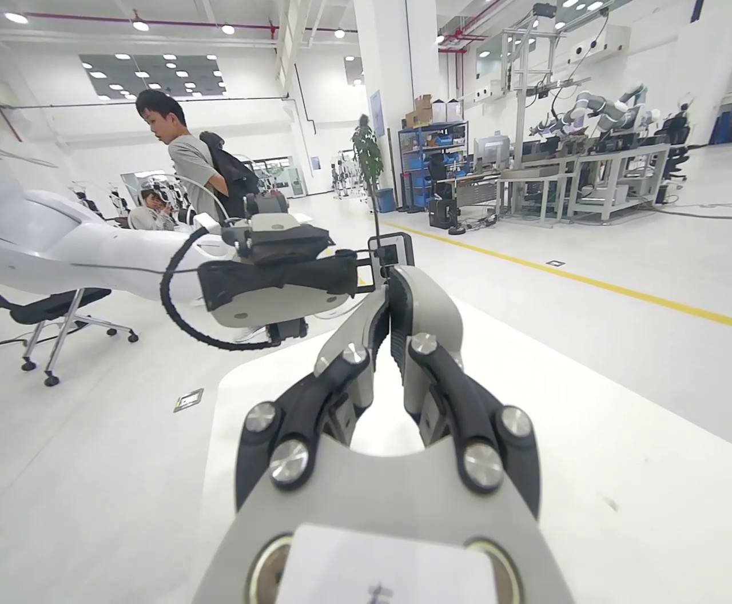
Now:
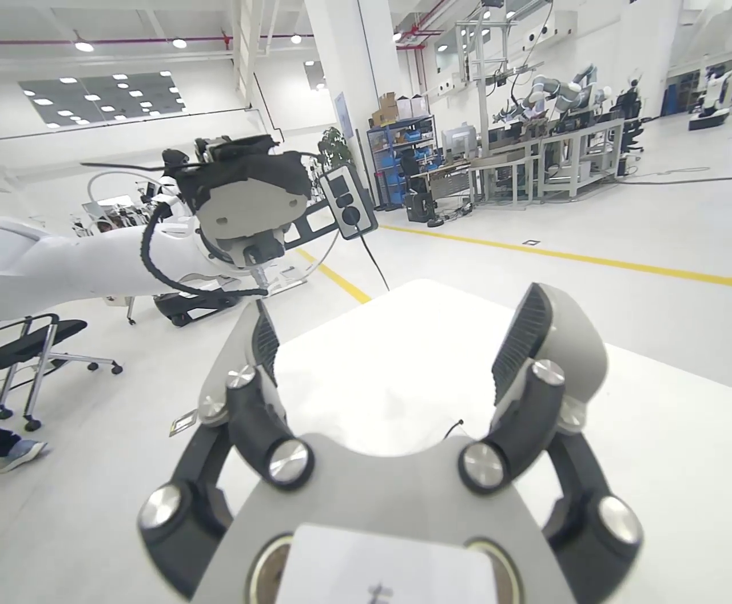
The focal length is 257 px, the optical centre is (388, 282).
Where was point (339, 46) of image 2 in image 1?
[381, 44]
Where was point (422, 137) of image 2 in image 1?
[453, 142]
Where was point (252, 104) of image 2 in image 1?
[289, 94]
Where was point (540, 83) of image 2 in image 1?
[584, 99]
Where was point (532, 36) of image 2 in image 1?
[579, 50]
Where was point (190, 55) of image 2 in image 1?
[236, 41]
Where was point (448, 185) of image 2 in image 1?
[474, 193]
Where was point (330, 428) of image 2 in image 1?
hidden
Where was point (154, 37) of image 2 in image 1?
[205, 21]
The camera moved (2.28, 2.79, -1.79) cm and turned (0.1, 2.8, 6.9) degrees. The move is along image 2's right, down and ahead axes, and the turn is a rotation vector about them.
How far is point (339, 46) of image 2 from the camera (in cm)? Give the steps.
Match in image 1: (381, 44)
Lens distortion: small
Corrected for the turn = (381, 44) rotated by (-0.1, -2.8, -6.9) degrees = (340, 47)
Shift in x = 340 - 339 = 1 px, too small to triangulate
Depth by eye: about 390.2 cm
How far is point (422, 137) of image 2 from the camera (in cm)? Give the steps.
Match in image 1: (453, 142)
Lens distortion: small
Corrected for the turn = (453, 142) rotated by (-0.1, -2.8, -6.9) degrees = (423, 138)
Shift in x = 423 - 422 = 1 px, too small to triangulate
Depth by eye: about 463.6 cm
